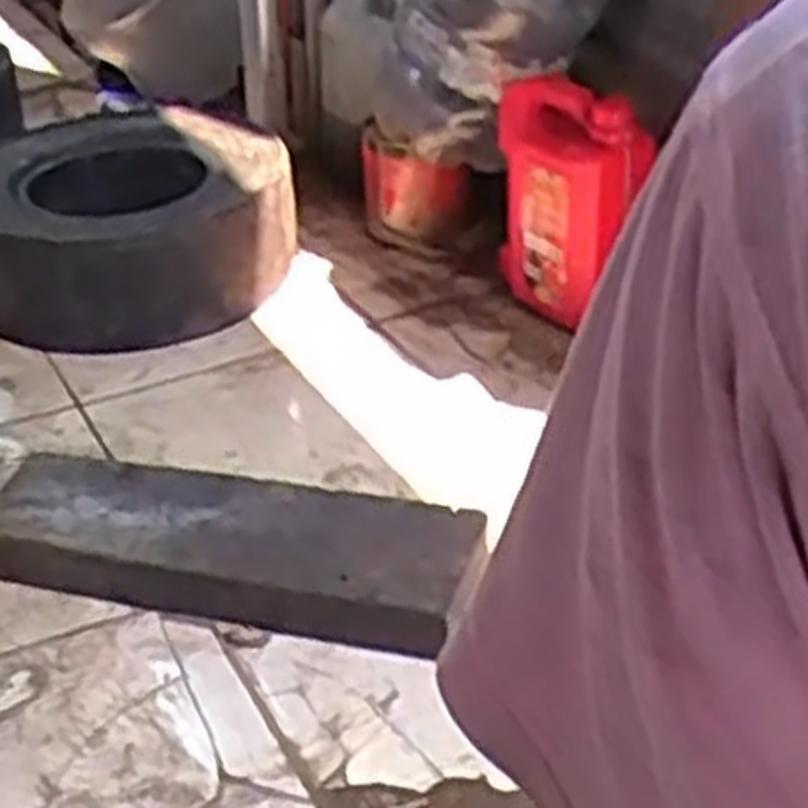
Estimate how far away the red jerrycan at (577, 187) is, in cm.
165.1
